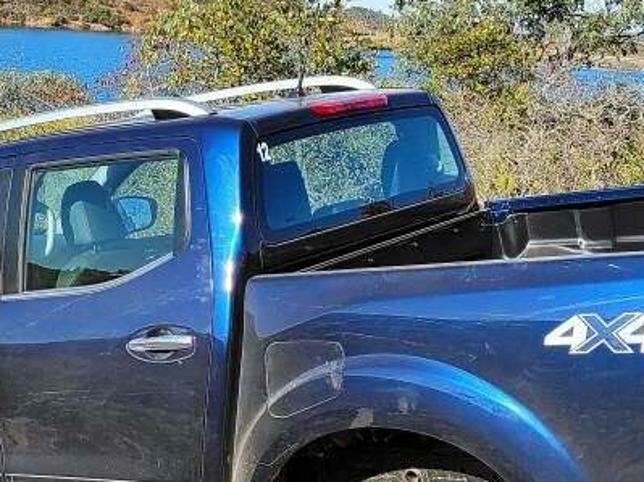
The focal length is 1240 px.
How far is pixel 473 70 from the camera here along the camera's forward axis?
19935 millimetres

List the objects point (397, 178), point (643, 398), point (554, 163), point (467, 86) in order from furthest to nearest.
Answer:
point (467, 86) → point (554, 163) → point (397, 178) → point (643, 398)

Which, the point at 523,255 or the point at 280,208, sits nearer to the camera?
the point at 280,208

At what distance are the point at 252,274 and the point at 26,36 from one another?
257 ft

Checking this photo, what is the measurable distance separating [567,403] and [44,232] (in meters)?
1.97

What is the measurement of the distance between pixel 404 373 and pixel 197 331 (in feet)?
2.34

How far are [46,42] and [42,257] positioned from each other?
239 ft

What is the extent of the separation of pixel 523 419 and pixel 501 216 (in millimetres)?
1988

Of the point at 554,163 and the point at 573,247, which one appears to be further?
the point at 554,163

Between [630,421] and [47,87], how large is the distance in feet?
86.5

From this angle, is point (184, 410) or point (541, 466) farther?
point (184, 410)

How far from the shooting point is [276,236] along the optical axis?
3730 millimetres

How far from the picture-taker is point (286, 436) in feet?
11.0

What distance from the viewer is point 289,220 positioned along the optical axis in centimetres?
381

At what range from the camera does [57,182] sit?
411cm

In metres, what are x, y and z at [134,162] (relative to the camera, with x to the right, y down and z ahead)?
(-0.59, -0.25, 3.93)

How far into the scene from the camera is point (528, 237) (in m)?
4.89

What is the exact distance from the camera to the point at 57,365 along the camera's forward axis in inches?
151

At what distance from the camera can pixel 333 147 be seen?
4.12m

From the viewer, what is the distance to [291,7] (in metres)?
15.1

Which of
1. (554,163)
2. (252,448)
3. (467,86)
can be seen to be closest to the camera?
(252,448)

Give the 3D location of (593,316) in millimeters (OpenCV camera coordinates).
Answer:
(624, 175, 2842)

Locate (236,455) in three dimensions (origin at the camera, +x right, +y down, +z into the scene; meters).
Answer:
(-0.25, 0.62, 3.52)
